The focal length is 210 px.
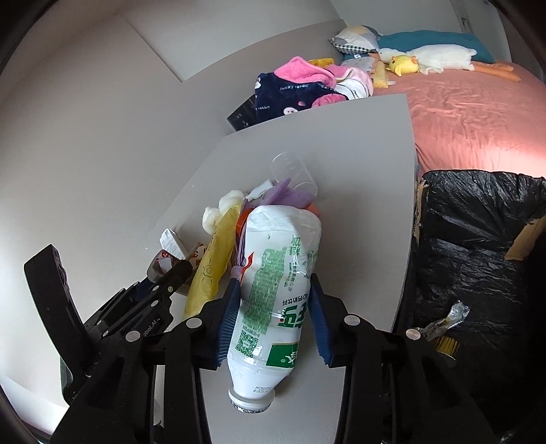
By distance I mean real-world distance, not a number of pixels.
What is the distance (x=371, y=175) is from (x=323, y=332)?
18.4 centimetres

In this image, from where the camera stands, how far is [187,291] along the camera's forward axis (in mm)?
186

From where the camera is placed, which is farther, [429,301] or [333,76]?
[333,76]

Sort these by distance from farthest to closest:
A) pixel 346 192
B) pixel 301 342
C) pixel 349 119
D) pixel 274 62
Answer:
pixel 274 62, pixel 349 119, pixel 346 192, pixel 301 342

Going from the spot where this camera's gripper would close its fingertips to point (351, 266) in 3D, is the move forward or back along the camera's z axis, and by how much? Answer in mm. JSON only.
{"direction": "forward", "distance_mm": 31}

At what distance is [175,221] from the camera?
1.306 ft

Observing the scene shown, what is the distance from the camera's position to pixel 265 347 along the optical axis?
0.099 m

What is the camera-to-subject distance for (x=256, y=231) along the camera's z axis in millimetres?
115

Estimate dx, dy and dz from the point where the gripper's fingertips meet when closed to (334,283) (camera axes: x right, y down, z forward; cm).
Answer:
(4.8, 0.7, 3.1)

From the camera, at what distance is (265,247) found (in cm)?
11.0

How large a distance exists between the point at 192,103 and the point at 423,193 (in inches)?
23.14

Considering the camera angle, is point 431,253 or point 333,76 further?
point 333,76

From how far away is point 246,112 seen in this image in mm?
617

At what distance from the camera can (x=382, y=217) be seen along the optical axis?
0.555 feet

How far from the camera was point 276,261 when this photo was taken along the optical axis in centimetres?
10.6

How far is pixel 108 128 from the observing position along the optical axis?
321mm

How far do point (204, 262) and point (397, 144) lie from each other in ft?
0.813

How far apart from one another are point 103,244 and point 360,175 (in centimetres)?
50.3

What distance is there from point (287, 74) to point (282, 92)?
7.1cm

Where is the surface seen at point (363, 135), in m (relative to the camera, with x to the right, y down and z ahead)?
(0.123, -0.131, 0.249)

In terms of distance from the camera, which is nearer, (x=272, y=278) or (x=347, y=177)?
(x=272, y=278)

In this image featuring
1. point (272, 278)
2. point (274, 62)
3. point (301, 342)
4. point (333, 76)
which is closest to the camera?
point (272, 278)

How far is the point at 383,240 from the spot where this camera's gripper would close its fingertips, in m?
0.098

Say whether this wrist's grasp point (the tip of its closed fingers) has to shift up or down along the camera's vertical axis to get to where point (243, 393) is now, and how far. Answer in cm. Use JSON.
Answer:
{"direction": "down", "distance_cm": 7.2}

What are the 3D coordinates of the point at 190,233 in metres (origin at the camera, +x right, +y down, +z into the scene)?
(-0.137, 0.006, 0.330)

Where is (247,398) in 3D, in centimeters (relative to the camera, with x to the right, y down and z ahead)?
(-1.7, 11.4, 10.8)

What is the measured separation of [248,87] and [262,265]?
73.5 centimetres
